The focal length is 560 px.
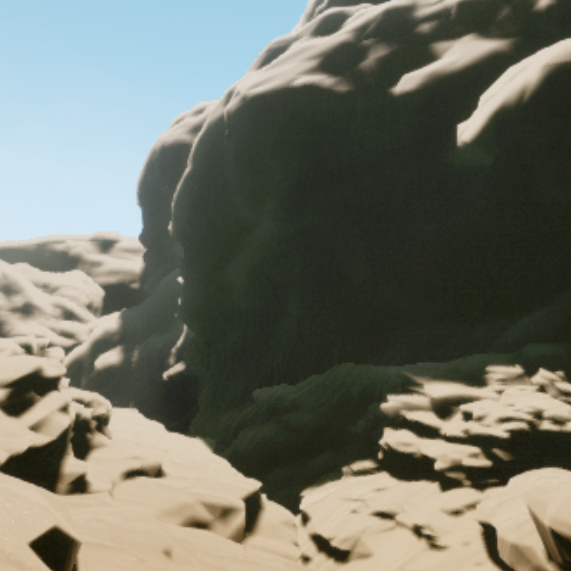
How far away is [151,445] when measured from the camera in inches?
590

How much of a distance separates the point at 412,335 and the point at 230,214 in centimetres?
2560

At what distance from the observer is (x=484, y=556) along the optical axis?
13532 mm

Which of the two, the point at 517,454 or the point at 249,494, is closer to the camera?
the point at 249,494

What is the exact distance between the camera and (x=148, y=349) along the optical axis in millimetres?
71810

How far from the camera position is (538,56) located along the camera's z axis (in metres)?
26.5

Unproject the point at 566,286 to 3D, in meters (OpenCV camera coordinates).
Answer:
(11.88, 0.26, 25.02)

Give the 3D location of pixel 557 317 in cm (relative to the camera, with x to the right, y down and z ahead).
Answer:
(1053, 145, 2267)

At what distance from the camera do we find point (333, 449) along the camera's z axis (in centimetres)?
2428

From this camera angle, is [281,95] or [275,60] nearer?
[281,95]

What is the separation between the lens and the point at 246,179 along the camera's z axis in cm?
4641

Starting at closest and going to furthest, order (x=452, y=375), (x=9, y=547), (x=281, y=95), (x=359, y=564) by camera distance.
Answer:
(x=9, y=547)
(x=359, y=564)
(x=452, y=375)
(x=281, y=95)

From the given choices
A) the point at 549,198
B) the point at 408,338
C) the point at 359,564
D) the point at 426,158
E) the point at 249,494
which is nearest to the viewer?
the point at 249,494

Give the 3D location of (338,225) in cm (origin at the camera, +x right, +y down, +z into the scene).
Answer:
(327, -354, 3684)

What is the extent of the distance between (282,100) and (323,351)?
60.4ft

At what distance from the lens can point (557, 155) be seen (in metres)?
23.5

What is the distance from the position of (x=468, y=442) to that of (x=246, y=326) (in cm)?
2999

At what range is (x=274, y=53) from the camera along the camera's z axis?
52.1 metres

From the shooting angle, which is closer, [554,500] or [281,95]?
[554,500]

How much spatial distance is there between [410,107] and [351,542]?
26.9m

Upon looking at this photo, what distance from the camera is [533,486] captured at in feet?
49.2

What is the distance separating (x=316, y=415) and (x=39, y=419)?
19984 millimetres

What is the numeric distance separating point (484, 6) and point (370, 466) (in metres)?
32.3
